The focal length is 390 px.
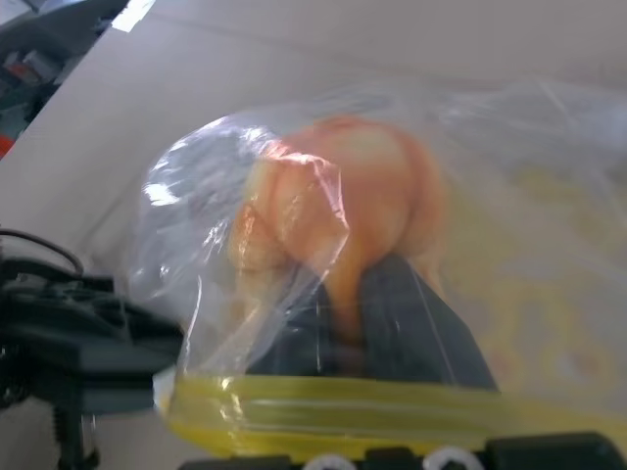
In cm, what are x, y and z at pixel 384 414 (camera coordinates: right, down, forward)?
(1.3, 3.2, 6.9)

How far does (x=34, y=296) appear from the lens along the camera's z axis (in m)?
0.117

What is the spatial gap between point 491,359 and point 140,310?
12.5 centimetres

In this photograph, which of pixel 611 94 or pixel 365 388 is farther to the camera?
pixel 611 94

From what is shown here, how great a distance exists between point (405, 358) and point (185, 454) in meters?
0.165

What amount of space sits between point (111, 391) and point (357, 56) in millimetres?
220

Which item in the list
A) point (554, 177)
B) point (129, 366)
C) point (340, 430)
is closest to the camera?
point (340, 430)

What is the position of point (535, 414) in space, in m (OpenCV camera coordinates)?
(0.047, 0.038, 0.080)

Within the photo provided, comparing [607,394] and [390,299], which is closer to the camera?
[390,299]

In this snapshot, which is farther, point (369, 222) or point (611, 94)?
point (611, 94)

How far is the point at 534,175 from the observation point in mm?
160

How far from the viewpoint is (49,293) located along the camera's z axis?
0.395 ft

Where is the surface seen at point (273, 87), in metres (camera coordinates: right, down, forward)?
(-0.025, -0.102, 0.266)

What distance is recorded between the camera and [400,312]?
7.7cm

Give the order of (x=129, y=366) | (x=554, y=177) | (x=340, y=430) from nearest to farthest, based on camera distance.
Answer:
(x=340, y=430), (x=129, y=366), (x=554, y=177)

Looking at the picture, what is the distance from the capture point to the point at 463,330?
81mm

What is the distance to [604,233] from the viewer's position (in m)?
0.144

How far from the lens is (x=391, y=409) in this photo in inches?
2.72

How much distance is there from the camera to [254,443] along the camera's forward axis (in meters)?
0.068

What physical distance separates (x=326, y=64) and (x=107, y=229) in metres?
0.205

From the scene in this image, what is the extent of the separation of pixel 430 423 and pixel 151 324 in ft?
0.277

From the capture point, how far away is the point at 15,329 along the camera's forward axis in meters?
0.112

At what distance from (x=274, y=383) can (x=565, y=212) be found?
5.50 inches
